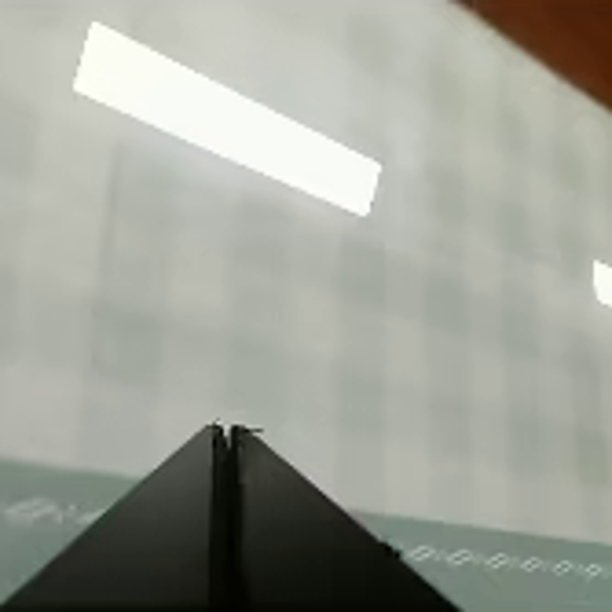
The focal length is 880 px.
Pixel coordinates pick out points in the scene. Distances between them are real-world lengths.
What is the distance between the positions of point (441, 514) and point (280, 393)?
137 millimetres

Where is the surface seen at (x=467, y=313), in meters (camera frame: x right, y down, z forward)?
(0.107, 0.005, 0.598)

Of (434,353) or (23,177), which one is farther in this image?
(434,353)

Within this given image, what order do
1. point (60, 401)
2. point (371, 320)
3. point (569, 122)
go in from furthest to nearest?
point (569, 122) → point (371, 320) → point (60, 401)

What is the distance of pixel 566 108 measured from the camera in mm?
768

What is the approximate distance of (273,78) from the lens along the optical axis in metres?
0.526

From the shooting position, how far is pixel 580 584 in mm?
598

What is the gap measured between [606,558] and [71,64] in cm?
48.1

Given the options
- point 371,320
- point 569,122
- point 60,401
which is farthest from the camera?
point 569,122

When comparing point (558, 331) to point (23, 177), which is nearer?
point (23, 177)

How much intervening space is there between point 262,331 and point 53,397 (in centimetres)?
12.9

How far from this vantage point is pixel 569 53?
2.579 feet

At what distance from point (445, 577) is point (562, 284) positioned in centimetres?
26.9

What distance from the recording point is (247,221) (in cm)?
48.4

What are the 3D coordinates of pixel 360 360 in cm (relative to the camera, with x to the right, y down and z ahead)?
(3.2, 3.2, 51.8)

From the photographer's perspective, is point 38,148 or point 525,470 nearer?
point 38,148

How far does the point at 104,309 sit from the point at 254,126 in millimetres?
157

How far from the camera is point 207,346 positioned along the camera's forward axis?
445 millimetres

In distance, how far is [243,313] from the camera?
1.532ft

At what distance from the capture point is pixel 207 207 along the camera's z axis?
46.7 cm

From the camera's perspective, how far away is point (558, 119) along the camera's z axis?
2.475 ft

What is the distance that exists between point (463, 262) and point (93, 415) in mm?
309

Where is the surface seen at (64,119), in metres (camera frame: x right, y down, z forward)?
(-0.116, -0.090, 0.419)
